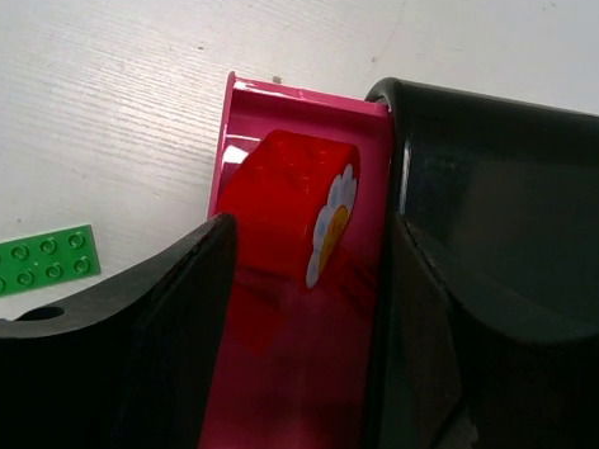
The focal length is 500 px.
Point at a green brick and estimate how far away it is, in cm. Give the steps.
Location: (36, 261)
Endpoints: (32, 235), (43, 285)
Span in pixels = √((43 − 32)² + (285 − 235)²) = 51 px
Physical span ≈ 3.1 cm
Depth = focal length × physical span / span in pixels = 500 × 3.1 / 51 = 30.4 cm
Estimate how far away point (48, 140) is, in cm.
31.3
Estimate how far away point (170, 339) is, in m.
0.092
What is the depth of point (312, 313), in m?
0.195
